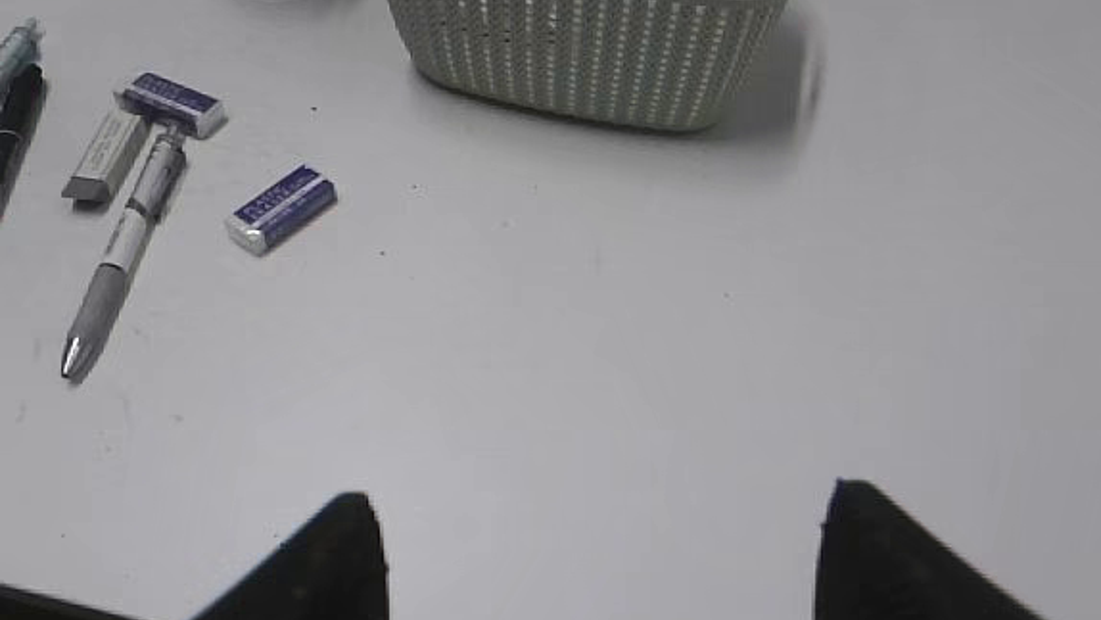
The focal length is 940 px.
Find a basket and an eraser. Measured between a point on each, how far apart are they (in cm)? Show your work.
Basket: at (585, 18), depth ≈ 43.5 cm
Eraser: at (281, 208), depth ≈ 42.8 cm
Difference across the image ≈ 16.4 cm
Depth difference = 43.5 - 42.8 = 0.7 cm
Distance = √(difference across the image² + depth difference²) = √(16.4² + 0.7²) = 16.4 cm
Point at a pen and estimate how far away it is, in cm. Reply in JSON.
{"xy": [125, 265], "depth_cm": 40.8}
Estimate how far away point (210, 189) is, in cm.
44.5
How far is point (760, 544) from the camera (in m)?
0.37
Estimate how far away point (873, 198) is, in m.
0.49
